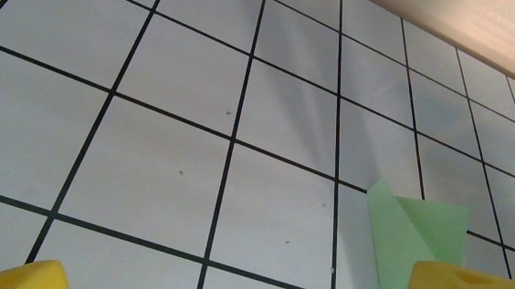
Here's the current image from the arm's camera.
would 400mm of forward travel leave the gripper short of the green paper sheet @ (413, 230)
No

Sideways distance, fingertips to the green paper sheet in mm? Leave out the unit. Positive means right.
150

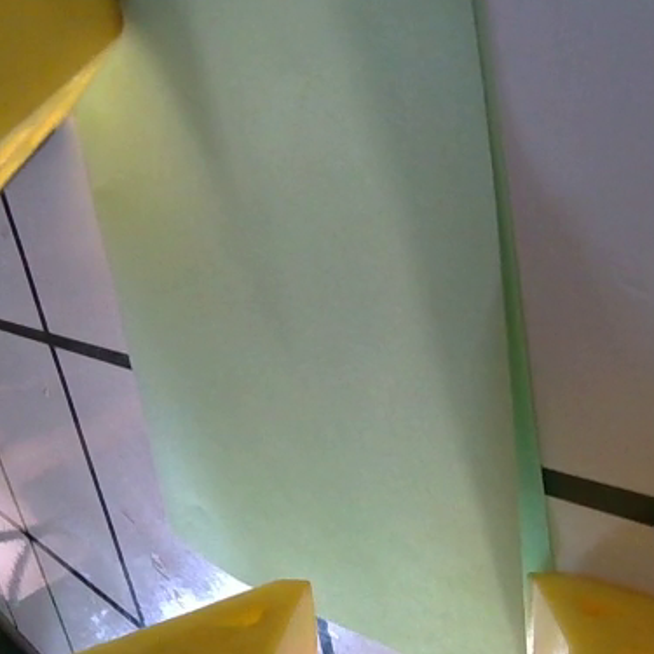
would 70mm of forward travel leave the gripper short of the green sheet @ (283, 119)
No

Sideways distance, fingertips to the green sheet in mm? Leave out the unit. Positive means right.
-18

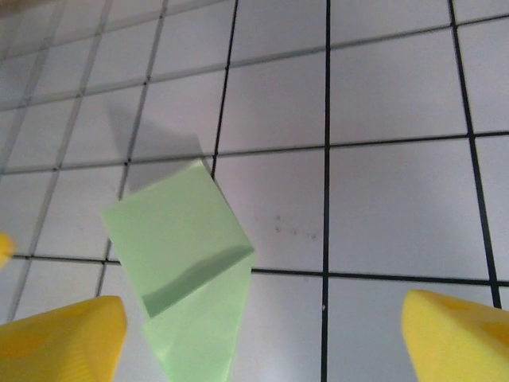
would 270mm of forward travel leave the gripper short of the green paper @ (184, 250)
No

Sideways distance, fingertips to the green paper in mm? Leave out the unit. Count right as positive.
-61

